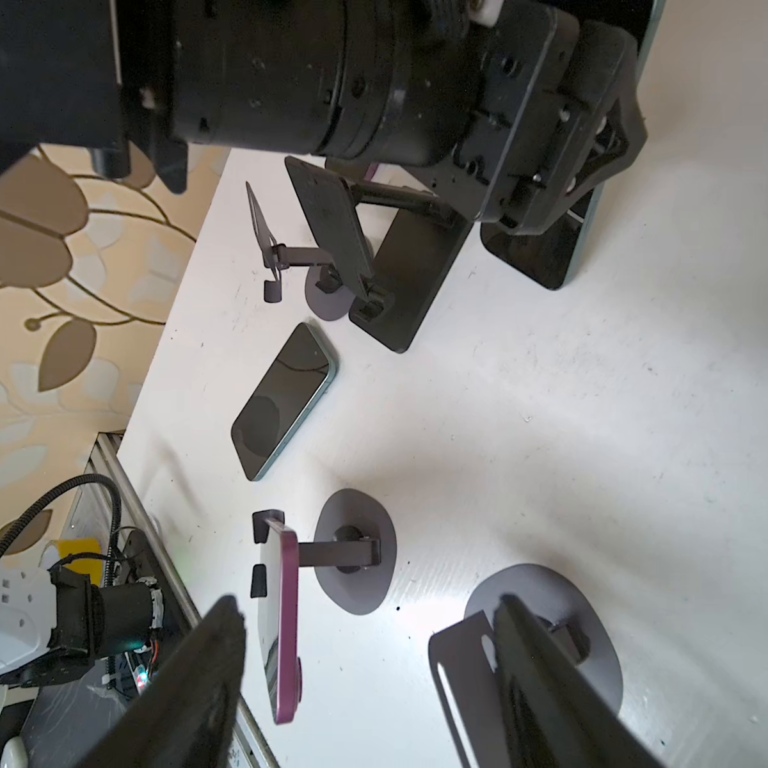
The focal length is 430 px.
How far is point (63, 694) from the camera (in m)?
0.59
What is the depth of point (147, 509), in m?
0.55
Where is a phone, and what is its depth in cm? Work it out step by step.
Pixel: (299, 374)
Edges: (240, 461), (322, 341)
Span in the image = √((322 − 240)² + (461 − 341)²) = 145 px
Actual span ≈ 14.6 cm
Distance from the camera = focal length × actual span / span in the image = 430 × 14.6 / 145 = 43.3 cm
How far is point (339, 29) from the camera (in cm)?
13.5
